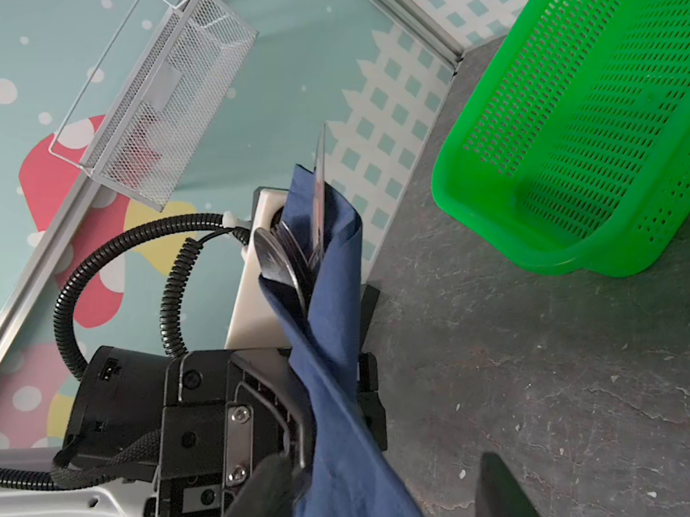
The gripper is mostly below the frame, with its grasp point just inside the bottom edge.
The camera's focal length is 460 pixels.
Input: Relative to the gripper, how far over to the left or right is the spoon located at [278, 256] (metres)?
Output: 0.040m to the left
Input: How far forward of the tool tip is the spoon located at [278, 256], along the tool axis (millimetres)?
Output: around 100mm
